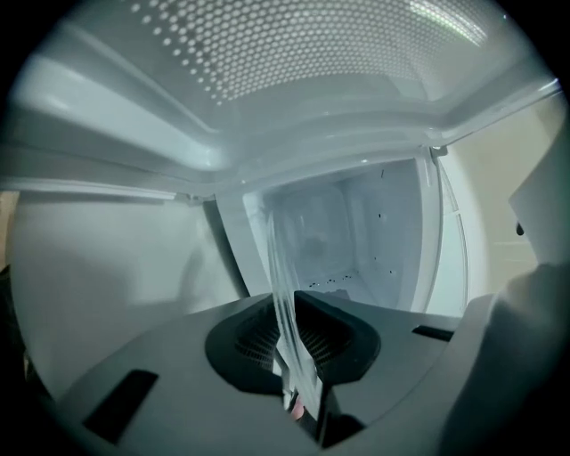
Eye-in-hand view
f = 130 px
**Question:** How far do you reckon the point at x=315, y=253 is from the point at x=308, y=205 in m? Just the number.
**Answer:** 0.133

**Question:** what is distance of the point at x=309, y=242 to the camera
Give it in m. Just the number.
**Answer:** 0.358

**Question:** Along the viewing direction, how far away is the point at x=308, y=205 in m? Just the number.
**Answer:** 0.342

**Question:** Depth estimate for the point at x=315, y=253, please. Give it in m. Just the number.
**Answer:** 0.362

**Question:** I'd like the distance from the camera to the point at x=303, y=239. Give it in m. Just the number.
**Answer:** 0.357

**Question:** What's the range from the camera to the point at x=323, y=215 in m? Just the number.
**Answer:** 0.345

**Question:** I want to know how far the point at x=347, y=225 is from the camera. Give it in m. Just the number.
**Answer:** 0.344

